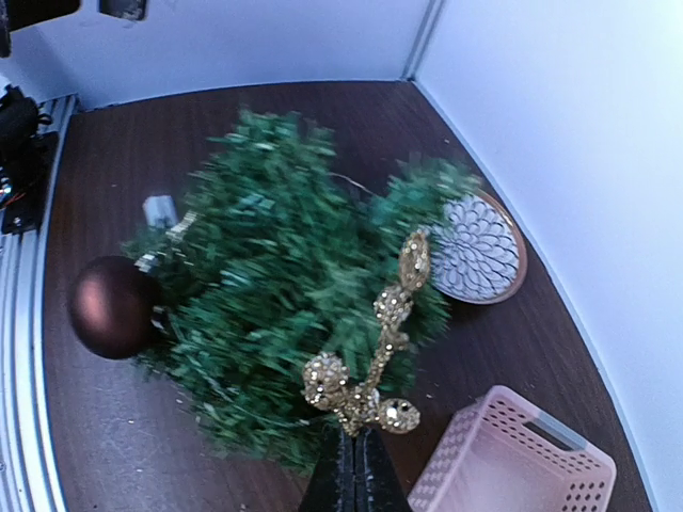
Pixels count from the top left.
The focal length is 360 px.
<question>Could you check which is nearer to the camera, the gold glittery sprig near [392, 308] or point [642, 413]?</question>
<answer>The gold glittery sprig near [392, 308].</answer>
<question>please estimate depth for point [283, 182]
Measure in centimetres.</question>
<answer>13.7 cm.</answer>
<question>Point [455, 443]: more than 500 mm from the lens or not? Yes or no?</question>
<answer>No.</answer>
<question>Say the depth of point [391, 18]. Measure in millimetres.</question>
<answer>637 mm.</answer>
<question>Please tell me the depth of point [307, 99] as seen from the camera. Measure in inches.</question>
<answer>24.2 in.</answer>
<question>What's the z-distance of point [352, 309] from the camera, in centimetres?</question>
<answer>12.2 cm.</answer>
